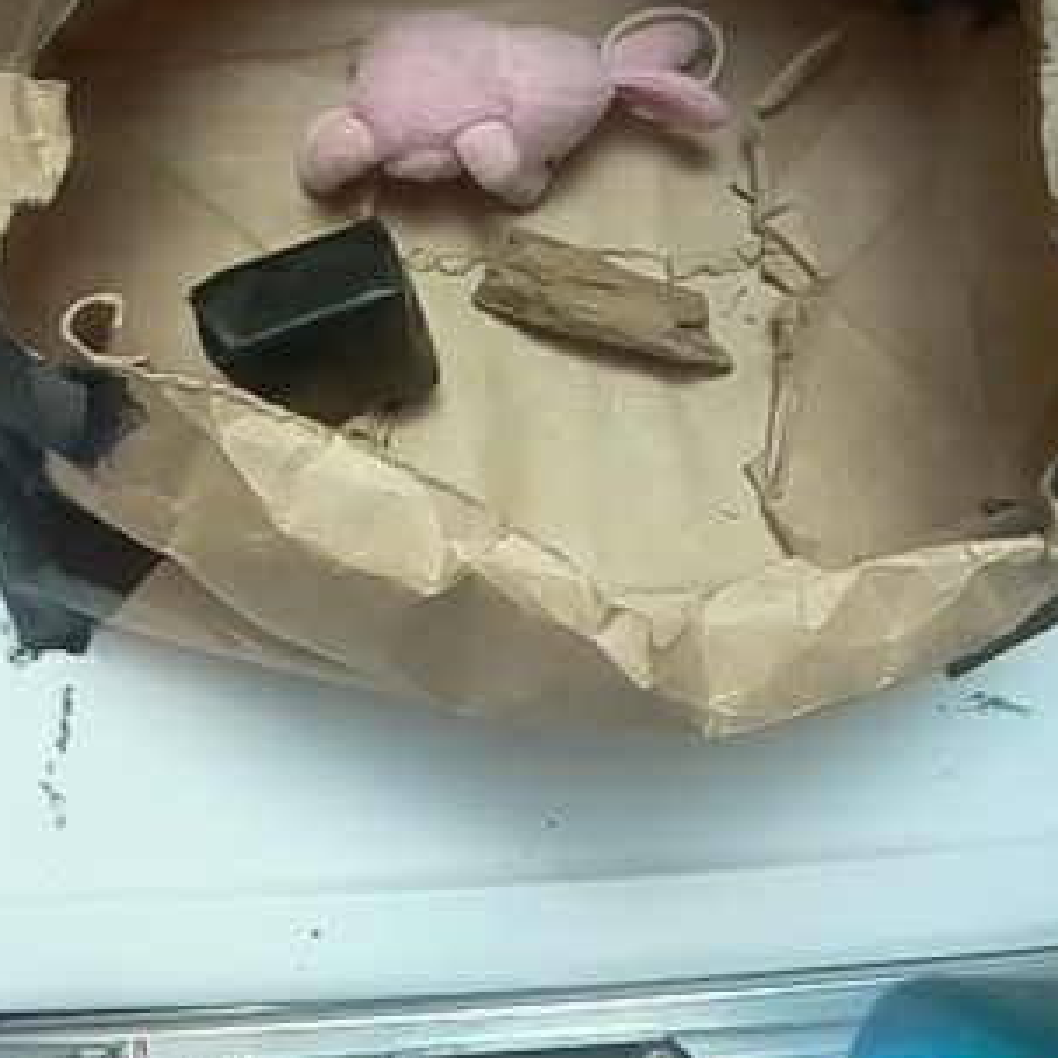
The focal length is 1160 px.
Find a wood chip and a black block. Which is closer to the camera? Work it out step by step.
Wood chip: pixel (605, 302), depth: about 30.0 cm
Black block: pixel (316, 309), depth: about 25.5 cm
Depths: 25.5 < 30.0
Closer: black block
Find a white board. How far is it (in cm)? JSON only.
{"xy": [535, 822], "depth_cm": 29.2}
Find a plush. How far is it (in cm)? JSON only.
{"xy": [497, 92], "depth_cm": 27.1}
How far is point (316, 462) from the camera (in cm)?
18.9
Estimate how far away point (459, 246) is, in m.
0.307
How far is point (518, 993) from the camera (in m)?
0.290
